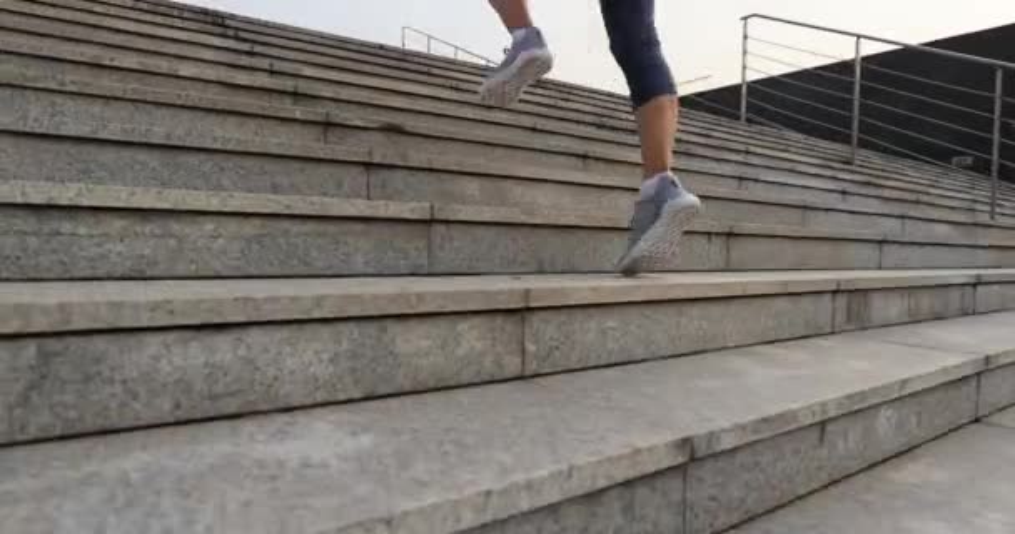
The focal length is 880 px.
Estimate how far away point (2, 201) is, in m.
1.510
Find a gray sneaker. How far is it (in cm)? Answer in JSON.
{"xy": [658, 227], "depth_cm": 195.5}
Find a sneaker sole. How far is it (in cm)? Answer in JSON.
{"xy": [660, 241], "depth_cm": 196.5}
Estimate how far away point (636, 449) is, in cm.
137.7
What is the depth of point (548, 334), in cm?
170.7
